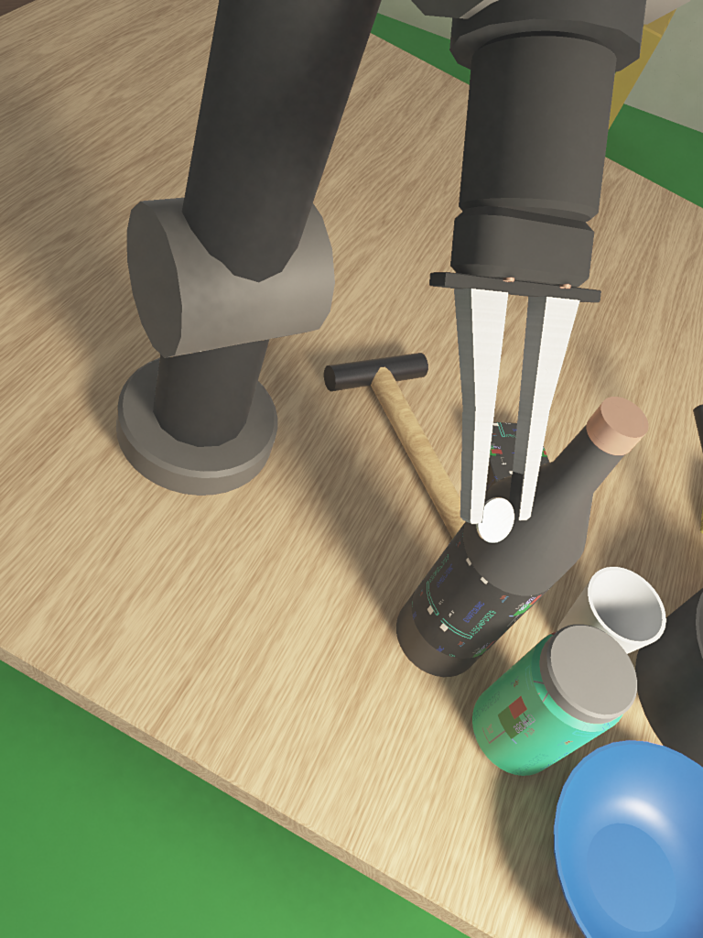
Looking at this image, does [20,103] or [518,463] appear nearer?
[518,463]

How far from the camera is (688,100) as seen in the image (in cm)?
284.6

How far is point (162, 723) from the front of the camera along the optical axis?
59.4cm

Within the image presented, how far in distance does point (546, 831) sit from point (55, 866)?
738 millimetres

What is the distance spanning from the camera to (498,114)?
34.5 cm

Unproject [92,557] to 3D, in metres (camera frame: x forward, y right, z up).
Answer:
(0.654, -0.207, -0.071)

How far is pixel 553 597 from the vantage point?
0.757 metres

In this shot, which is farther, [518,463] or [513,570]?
[513,570]

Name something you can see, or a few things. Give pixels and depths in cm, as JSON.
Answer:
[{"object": "jar", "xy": [555, 700], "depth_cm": 55.5}, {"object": "hammer", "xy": [403, 421], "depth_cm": 80.2}]

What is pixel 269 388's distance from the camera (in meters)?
0.809

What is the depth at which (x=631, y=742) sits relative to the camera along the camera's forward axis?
2.080ft

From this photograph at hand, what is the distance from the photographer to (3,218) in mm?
843

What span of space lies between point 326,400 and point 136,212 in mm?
304

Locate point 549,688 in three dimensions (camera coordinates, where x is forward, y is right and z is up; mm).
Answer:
(557, 135, -149)

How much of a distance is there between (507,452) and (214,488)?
0.294 meters

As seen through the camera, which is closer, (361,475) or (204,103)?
(204,103)

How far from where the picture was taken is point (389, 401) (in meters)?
0.815

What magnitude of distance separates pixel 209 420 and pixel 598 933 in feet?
1.578
